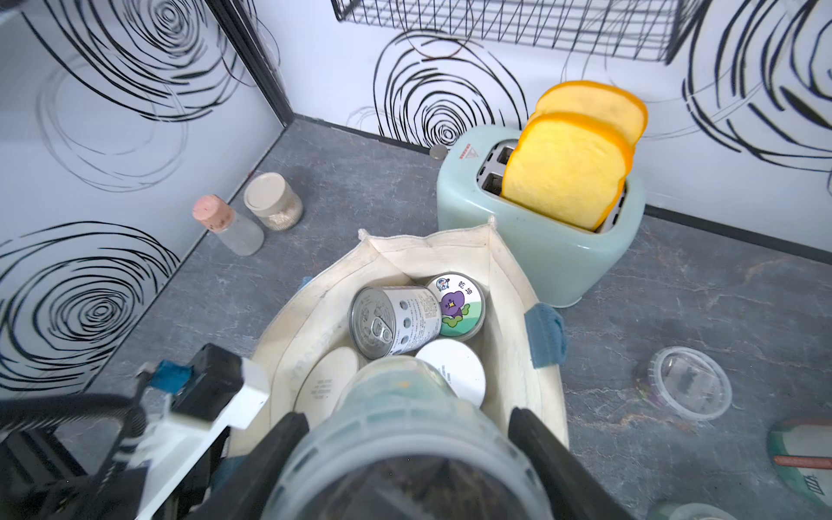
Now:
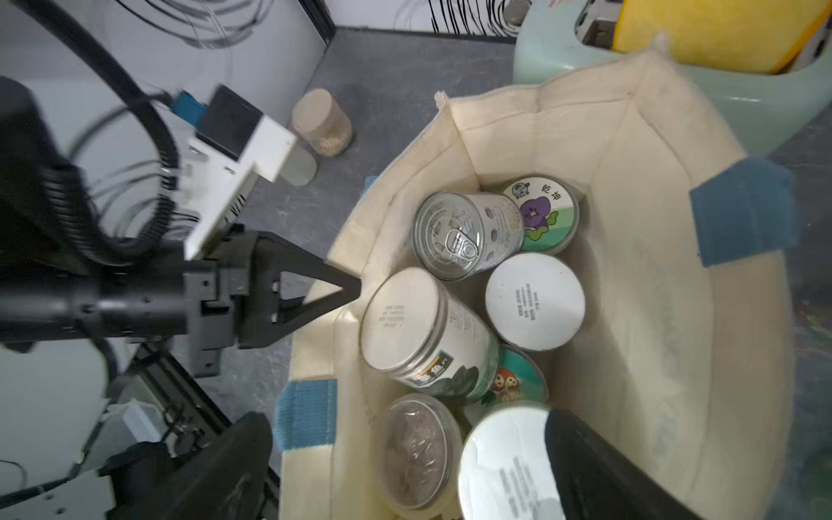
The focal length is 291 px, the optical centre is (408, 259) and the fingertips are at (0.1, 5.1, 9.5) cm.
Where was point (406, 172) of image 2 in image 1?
[336, 277]
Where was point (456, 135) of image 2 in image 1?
[376, 254]
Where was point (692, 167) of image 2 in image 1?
[523, 298]
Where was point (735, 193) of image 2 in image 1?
[538, 322]
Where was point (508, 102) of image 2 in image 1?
[408, 241]
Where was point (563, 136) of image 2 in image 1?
[458, 258]
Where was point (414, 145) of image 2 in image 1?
[339, 262]
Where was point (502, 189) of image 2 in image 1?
[427, 283]
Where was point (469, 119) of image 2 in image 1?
[383, 247]
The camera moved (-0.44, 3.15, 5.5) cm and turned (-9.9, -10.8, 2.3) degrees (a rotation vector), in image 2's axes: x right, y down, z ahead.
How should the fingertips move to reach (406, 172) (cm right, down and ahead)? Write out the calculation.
Match in image 1: (336, 277)
Lens distortion: small, but non-square pixels can throw off triangulation
Depth by eye ~ 22.2 cm
Right of the camera ~ -0.1 cm
Down from the camera ~ -6.2 cm
Offset = (right, down, depth) - fingertips = (-0.1, -6.2, 22.2) - (0.1, 5.1, 9.5) = (-0.2, -11.3, 12.7) cm
Between the fingers? no
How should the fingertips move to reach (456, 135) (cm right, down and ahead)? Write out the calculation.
Match in image 1: (376, 254)
Lens distortion: small, but non-square pixels can throw off triangulation
Depth by eye ~ 21.7 cm
Right of the camera ~ 3.6 cm
Down from the camera ~ -8.6 cm
Offset = (right, down, depth) - fingertips = (3.6, -8.6, 21.7) - (0.1, 5.1, 9.5) = (3.5, -13.7, 12.2) cm
Between the fingers? no
